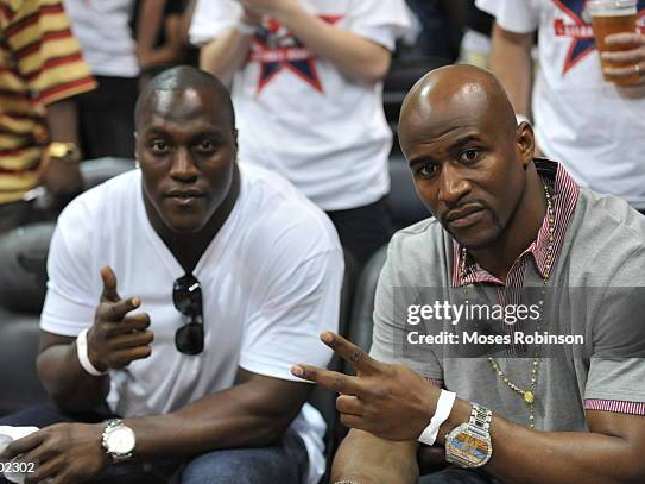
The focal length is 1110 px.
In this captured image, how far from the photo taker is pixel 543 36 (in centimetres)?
282

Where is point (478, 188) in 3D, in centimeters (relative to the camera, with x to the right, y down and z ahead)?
(29, -10, 208)

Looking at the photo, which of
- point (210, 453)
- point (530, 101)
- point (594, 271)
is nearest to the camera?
point (594, 271)

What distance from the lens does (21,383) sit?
9.77 feet

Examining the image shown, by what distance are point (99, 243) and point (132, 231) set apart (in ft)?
0.28

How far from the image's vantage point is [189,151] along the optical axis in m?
2.55

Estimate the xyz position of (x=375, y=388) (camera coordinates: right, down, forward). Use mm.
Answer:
(94, 257, 1949)

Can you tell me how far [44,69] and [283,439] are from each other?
1.37 m

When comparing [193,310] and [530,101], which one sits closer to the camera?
[193,310]

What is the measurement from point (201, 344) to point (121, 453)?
1.06 ft

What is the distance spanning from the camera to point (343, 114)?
3191 millimetres

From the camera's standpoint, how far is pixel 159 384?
2650mm

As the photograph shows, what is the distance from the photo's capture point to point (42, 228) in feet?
10.1

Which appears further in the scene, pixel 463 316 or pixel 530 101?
pixel 530 101

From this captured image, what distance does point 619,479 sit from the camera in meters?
1.97

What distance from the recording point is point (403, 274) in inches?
89.6

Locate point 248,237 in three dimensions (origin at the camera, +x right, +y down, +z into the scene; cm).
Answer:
(-17, -1, 261)

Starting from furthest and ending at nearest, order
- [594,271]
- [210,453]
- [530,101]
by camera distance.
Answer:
[530,101], [210,453], [594,271]

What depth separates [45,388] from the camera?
2.77m

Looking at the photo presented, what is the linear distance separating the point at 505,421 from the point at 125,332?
0.83 m

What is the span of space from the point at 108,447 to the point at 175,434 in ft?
0.48

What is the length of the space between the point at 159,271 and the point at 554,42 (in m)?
1.13

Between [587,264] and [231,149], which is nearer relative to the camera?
[587,264]
